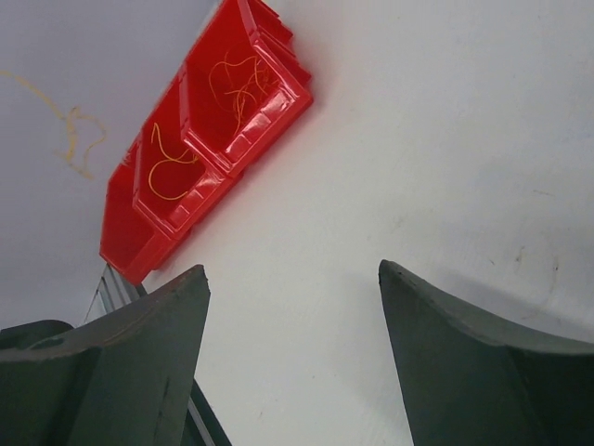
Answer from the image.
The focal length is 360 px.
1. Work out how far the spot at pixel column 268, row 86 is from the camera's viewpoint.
413 millimetres
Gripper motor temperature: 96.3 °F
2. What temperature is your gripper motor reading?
My gripper motor is reading 96.3 °F.
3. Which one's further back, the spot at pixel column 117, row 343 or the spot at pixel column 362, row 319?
The spot at pixel column 362, row 319
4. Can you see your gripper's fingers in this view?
Yes, both are visible.
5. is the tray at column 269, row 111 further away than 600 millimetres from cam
No
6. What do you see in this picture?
Two dark gripper fingers are over a mostly bare white surface, with red bins holding thin yellow and orange strands along its edge.
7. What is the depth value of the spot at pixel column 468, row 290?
199 millimetres
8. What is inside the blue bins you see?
The bins are red, holding thin yellow-orange strands.
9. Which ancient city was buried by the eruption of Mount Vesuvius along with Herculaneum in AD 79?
The Roman city of Pompeii was buried by that eruption.
